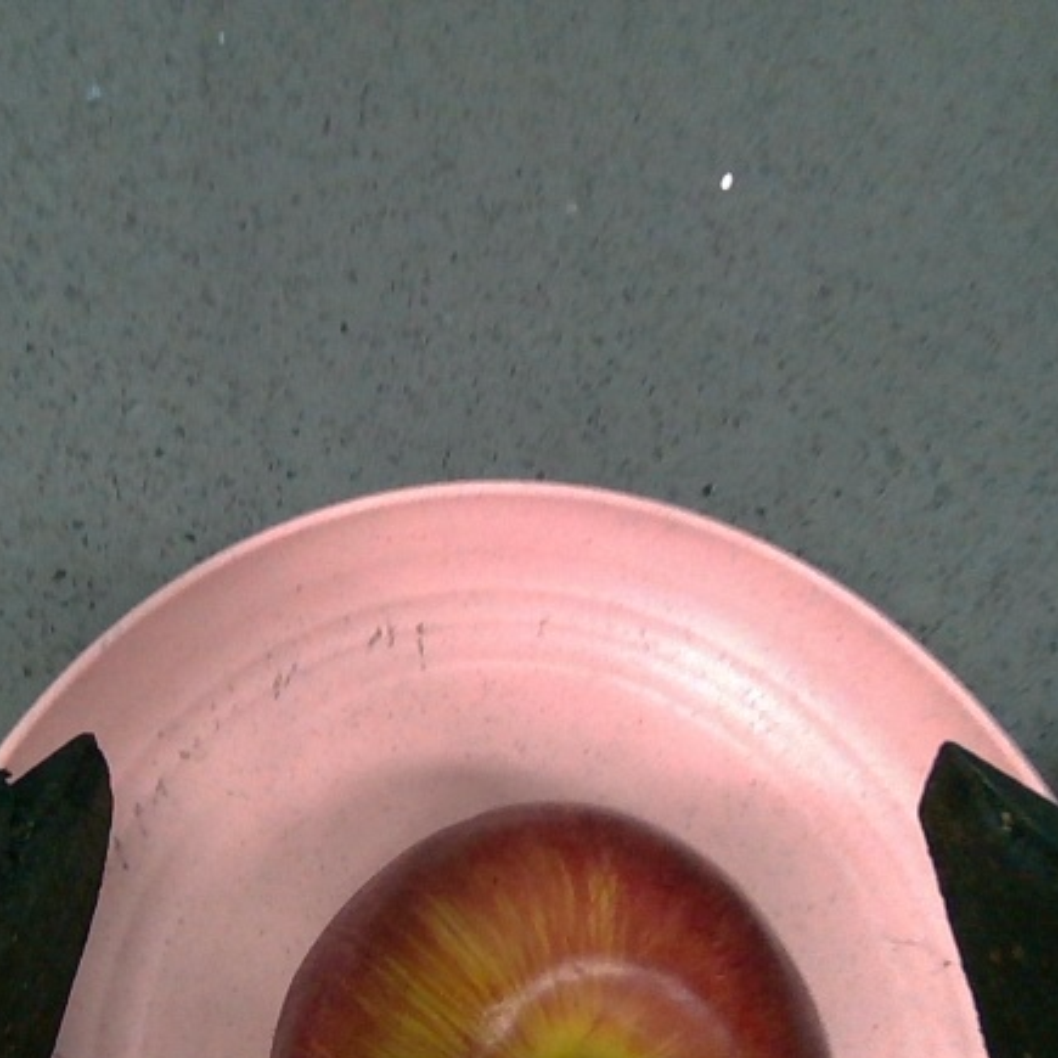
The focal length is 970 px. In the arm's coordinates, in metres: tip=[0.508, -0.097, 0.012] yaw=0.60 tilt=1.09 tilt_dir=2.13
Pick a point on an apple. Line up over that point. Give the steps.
Apple: pixel (550, 1013)
Going straight down, the gripper lands at: (470, 862)
Error right in the picture ≈ 0.009 m
Error up in the picture ≈ -0.019 m
Picture right, in the arm's axes = (cos(yaw), sin(yaw)) = (cos(0.60), sin(0.60)) = (0.825, 0.565)
Picture up, in the arm's axes = (-sin(yaw), cos(yaw)) = (-0.565, 0.825)
Move = error right * picture right + error up * picture up = 0.009 * (0.825, 0.565) + (-0.019) * (-0.565, 0.825) = (0.018, -0.011) m
New position = tip + move = (0.508, -0.097) + (0.018, -0.011) = (0.526, -0.108) m
Distance to move = sqrt(0.018^2 + (-0.011)^2) = 0.021 m
Lined up before moving (within 0.02 m)? 0.021 >= 0.02, so no
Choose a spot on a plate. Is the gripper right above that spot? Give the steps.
Plate: pixel (468, 621)
Going straight down, the gripper lands at: (470, 862)
Error right in the picture ≈ 0.009 m
Error up in the picture ≈ 0.068 m
Picture right, in the arm's axes = (cos(yaw), sin(yaw)) = (cos(0.60), sin(0.60)) = (0.825, 0.565)
Picture up, in the arm's axes = (-sin(yaw), cos(yaw)) = (-0.565, 0.825)
Move = error right * picture right + error up * picture up = 0.009 * (0.825, 0.565) + 0.068 * (-0.565, 0.825) = (-0.031, 0.061) m
New position = tip + move = (0.508, -0.097) + (-0.031, 0.061) = (0.477, -0.036) m
Distance to move = sqrt((-0.031)^2 + 0.061^2) = 0.068 m
Lined up (within 0.02 m)? 0.068 >= 0.02, so no
